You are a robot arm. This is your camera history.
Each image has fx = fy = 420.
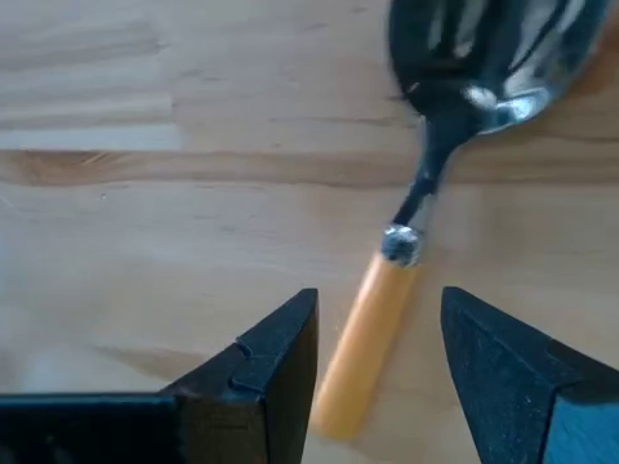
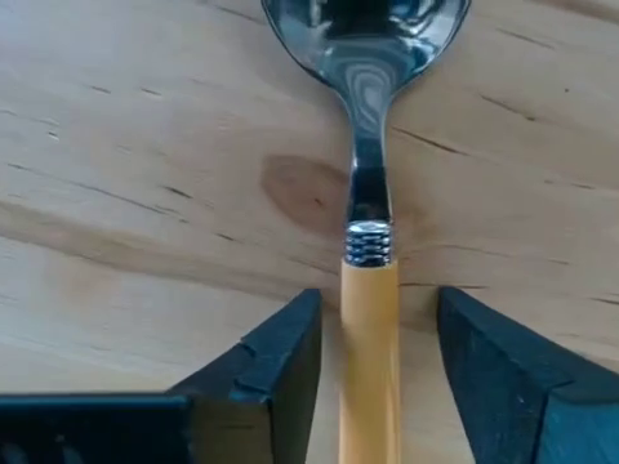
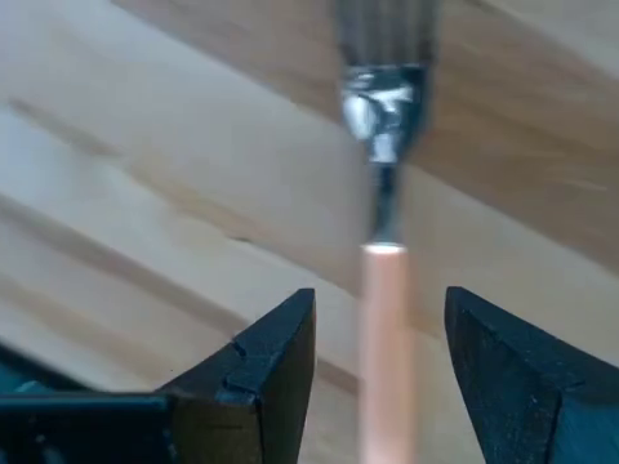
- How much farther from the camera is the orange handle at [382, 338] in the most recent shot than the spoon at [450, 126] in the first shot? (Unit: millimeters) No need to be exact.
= 52
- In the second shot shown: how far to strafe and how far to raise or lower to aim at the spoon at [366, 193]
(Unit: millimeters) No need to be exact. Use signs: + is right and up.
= -6, 33
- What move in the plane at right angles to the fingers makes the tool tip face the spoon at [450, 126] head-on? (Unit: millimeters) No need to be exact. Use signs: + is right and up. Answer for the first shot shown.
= 15, 44
